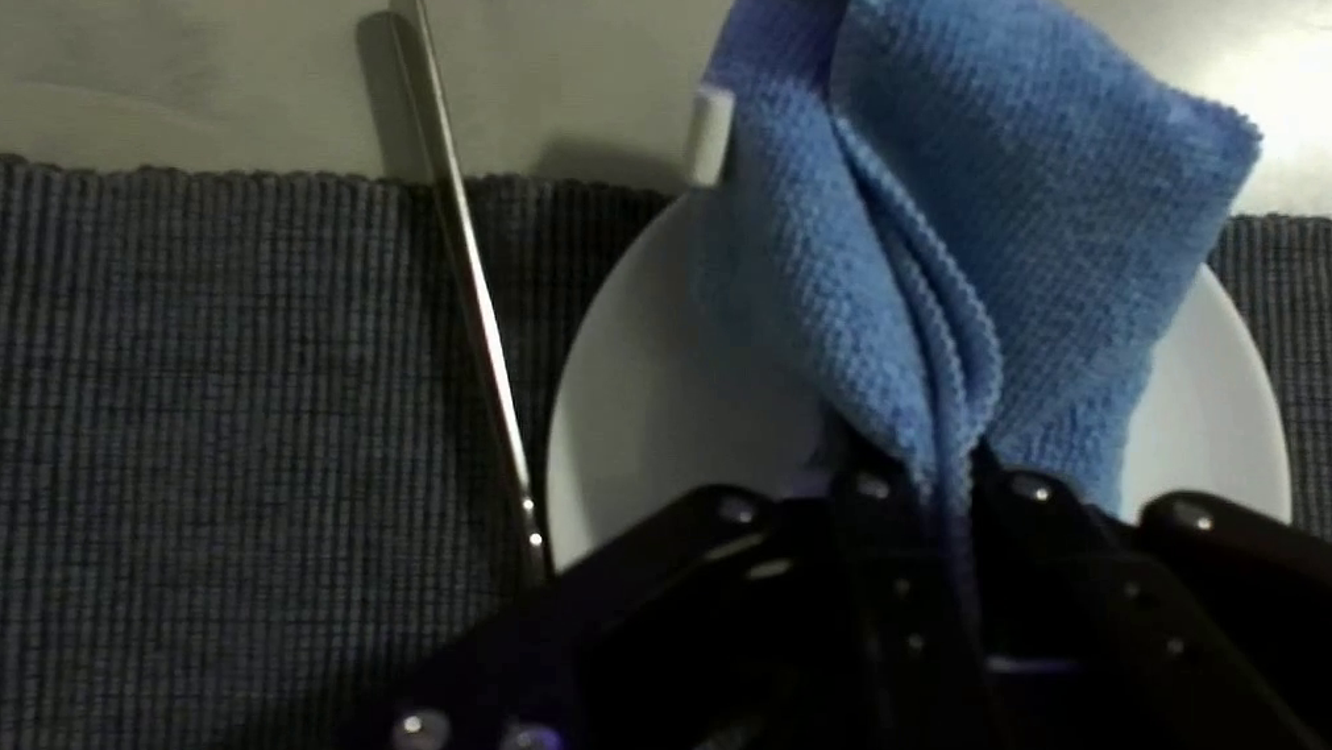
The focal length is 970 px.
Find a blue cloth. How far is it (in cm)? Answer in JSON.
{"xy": [961, 215], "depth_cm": 14.2}
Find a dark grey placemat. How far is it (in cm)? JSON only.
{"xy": [199, 529], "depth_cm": 17.8}
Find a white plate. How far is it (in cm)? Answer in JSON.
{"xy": [680, 417], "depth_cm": 17.8}
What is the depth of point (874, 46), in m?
0.133
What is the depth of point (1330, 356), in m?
0.200
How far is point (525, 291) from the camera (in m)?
0.185
